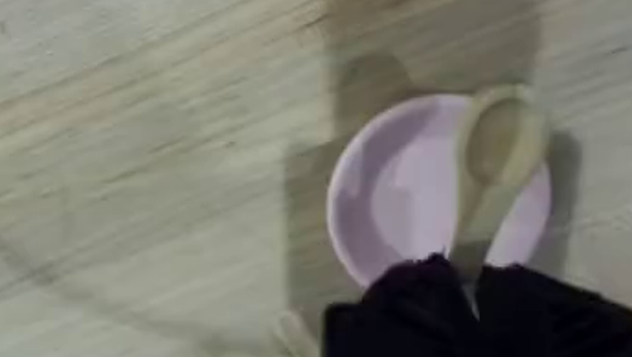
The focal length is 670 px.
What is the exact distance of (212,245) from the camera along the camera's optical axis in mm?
250

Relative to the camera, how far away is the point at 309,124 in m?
0.239

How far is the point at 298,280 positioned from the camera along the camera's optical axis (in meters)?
0.256

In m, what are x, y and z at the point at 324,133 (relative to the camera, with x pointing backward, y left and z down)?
(-0.240, -0.003, -0.016)

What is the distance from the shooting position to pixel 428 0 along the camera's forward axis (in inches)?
9.02

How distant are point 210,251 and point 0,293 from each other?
3.24 inches

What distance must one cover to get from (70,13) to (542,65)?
16.1 centimetres

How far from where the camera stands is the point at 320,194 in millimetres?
246

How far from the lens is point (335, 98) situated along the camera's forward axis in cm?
23.7

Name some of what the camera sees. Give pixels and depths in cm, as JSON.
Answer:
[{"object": "pink plate", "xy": [395, 195], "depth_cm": 24.2}]

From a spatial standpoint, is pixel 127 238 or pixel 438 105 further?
pixel 127 238

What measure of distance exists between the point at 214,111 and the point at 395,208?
0.242ft

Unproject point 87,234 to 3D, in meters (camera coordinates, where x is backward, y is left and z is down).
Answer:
(-0.247, 0.085, 0.021)

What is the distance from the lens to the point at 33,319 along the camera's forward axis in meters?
0.256

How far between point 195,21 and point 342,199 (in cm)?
7.8

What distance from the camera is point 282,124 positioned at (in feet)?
0.783
